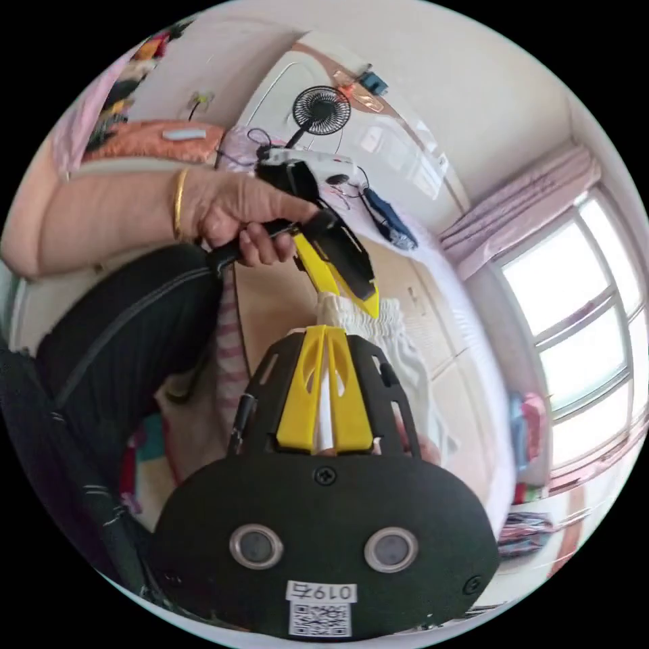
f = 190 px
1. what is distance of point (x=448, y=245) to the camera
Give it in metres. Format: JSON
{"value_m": 2.32}
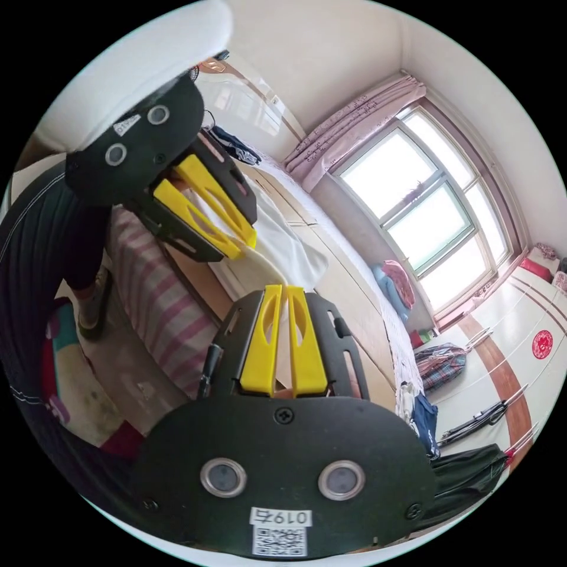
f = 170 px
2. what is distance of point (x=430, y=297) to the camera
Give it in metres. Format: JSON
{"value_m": 2.83}
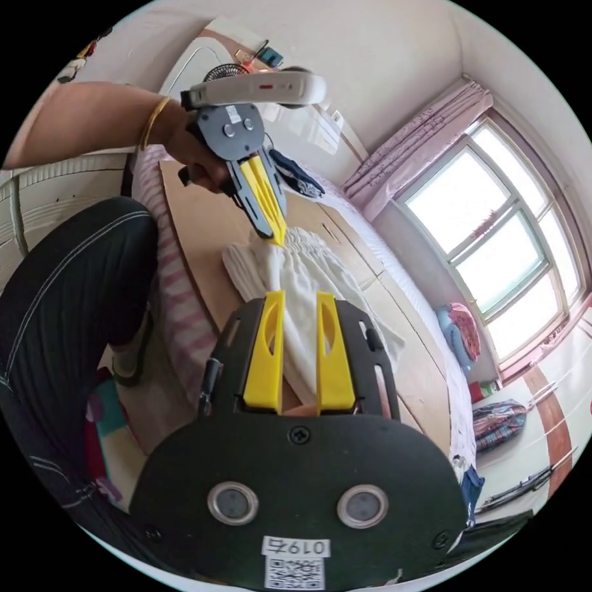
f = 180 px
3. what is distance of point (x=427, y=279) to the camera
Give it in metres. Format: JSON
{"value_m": 2.53}
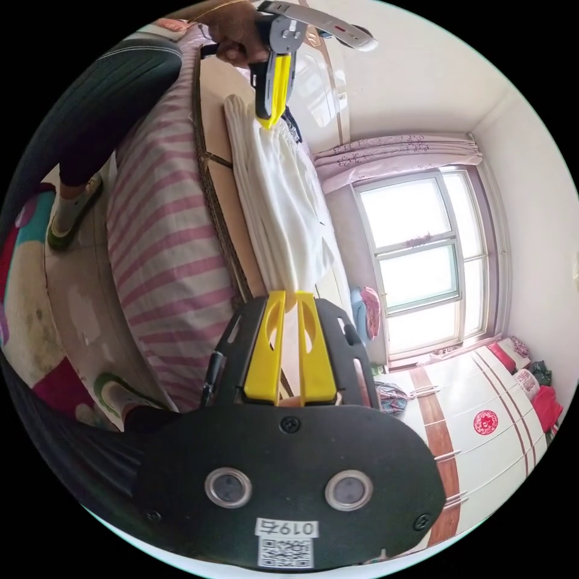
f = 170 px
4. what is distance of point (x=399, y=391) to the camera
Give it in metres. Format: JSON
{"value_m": 2.21}
